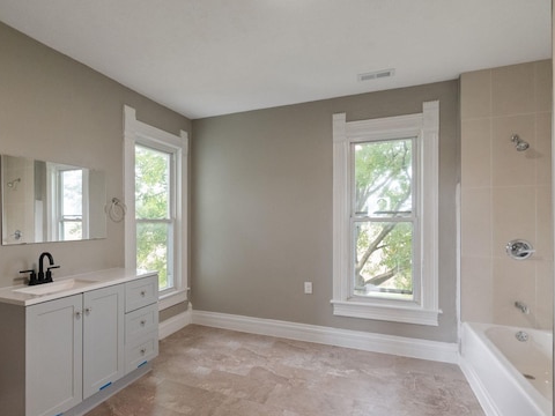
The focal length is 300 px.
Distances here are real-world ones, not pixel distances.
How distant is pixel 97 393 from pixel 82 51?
8.44 feet

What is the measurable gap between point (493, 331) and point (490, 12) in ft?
7.67

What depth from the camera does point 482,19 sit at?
81.0 inches

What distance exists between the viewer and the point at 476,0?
6.17 ft

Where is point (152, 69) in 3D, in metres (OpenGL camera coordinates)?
(-1.11, 1.20, -2.55)

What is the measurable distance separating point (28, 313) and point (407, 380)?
278cm

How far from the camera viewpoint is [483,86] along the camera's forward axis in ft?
8.97

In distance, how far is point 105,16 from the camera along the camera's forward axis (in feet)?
6.15

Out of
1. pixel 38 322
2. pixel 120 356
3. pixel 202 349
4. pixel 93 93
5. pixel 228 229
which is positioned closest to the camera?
pixel 38 322

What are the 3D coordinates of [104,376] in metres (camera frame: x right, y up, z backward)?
(-1.24, -1.20, -1.98)

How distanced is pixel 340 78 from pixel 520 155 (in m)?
1.65

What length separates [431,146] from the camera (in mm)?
2973

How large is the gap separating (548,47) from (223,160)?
10.0 ft

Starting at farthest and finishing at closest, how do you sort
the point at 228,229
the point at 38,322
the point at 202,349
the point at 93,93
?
the point at 228,229, the point at 202,349, the point at 93,93, the point at 38,322

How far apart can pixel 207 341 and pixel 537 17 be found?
12.5ft

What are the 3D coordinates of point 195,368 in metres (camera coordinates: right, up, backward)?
(-0.75, -1.45, -2.57)

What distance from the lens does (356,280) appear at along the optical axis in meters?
3.23

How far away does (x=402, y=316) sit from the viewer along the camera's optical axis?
2.98 meters

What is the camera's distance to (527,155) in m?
2.63

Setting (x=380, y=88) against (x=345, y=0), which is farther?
(x=380, y=88)

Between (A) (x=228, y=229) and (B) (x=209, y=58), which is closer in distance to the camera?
(B) (x=209, y=58)

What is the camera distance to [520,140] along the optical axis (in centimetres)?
262

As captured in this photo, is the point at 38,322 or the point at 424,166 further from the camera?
the point at 424,166
